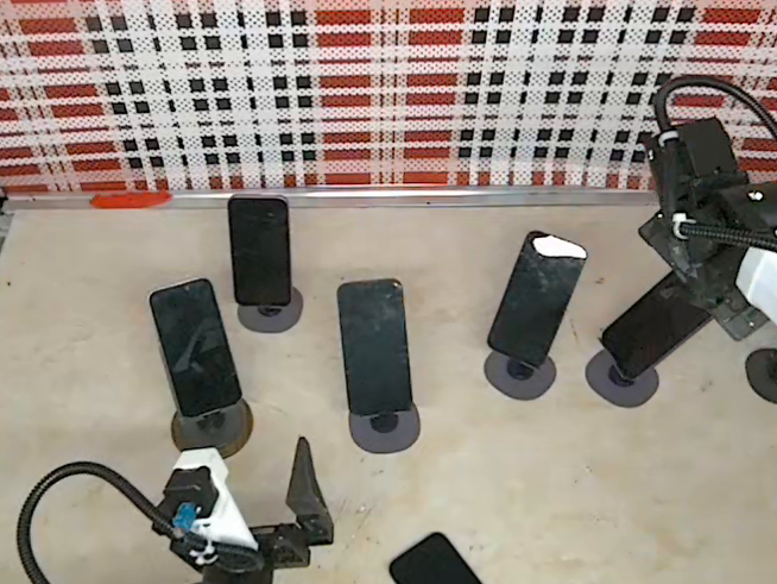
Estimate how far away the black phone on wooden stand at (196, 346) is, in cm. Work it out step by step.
Opposite edges: (180, 282), (211, 410)
Real size ≈ 14.2 cm
Apparent size = √((211 - 180)² + (410 - 282)²) = 132 px
Focal length ≈ 870 px
Distance from the camera = focal length · real size / apparent size = 870 · 14.2 / 132 = 93.6 cm
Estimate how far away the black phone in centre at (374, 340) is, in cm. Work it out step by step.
Opposite edges: (368, 277), (380, 404)
Real size ≈ 13.7 cm
Apparent size = √((380 - 368)² + (404 - 277)²) = 128 px
Distance from the camera = focal length · real size / apparent size = 870 · 13.7 / 128 = 93.1 cm
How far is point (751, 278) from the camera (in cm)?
60.8
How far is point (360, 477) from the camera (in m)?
0.97
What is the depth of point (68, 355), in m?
1.07
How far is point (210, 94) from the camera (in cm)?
115.6
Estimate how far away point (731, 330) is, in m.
0.80
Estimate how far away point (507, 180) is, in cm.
128.0
